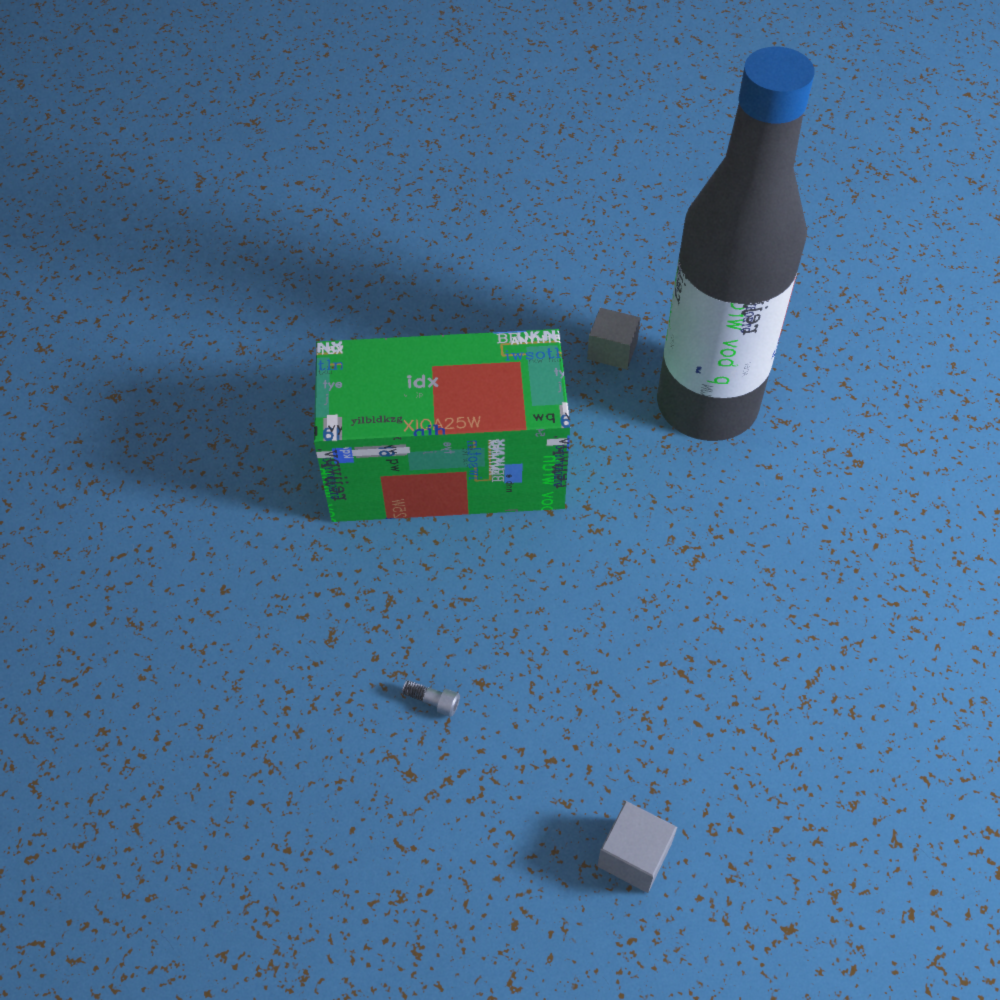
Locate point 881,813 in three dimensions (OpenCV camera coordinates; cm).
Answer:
(18.1, 14.9, 59.5)

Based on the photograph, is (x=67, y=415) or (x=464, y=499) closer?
(x=464, y=499)

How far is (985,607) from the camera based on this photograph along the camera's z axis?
0.655m

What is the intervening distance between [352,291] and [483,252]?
0.289ft

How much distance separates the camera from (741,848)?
586 millimetres

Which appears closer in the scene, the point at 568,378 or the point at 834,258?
the point at 568,378

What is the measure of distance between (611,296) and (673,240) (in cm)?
6.4

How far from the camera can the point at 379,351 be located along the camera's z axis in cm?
65.4

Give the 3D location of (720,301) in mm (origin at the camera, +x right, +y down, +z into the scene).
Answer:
(110, -99, 622)

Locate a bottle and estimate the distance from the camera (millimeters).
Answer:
(739, 258), 597 millimeters

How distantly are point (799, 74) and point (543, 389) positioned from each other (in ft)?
0.637

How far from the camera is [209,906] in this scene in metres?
0.573

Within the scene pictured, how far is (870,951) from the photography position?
1.837 feet

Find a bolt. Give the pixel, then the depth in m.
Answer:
(433, 697), 0.618 m

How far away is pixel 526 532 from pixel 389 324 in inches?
6.74

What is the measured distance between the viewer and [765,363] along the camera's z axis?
2.201 ft

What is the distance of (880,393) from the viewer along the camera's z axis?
2.408 feet

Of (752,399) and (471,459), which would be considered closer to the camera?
(471,459)

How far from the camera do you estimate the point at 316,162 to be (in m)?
0.846
